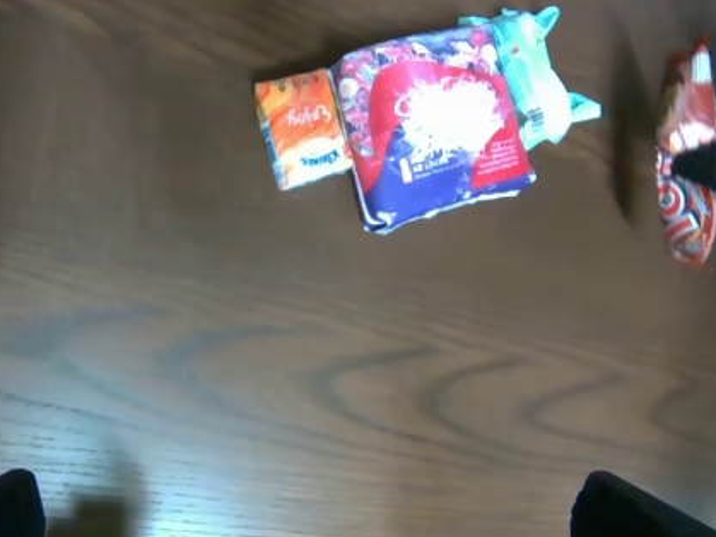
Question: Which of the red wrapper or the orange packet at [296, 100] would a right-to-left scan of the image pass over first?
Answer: the red wrapper

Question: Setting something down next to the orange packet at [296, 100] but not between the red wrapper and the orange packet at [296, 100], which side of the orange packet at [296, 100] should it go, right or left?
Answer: left

